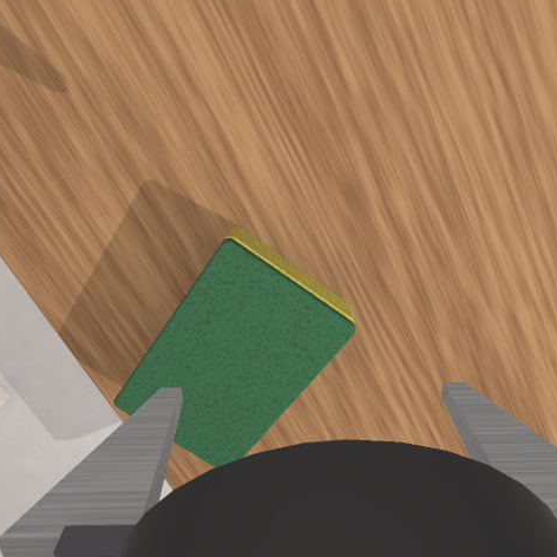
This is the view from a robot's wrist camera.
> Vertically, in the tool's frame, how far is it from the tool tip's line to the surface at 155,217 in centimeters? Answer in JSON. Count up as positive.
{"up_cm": 1.7}
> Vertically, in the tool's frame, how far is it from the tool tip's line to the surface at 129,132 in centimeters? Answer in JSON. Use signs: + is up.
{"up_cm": 5.6}
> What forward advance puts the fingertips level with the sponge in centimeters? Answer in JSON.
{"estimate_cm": 7.2}
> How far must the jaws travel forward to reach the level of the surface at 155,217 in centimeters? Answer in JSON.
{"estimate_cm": 10.7}
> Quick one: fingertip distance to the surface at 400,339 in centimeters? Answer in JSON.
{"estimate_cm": 11.2}
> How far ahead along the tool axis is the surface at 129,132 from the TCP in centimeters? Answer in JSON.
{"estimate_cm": 11.1}
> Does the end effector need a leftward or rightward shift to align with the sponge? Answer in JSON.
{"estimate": "left"}
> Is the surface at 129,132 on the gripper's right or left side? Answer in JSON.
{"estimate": "left"}
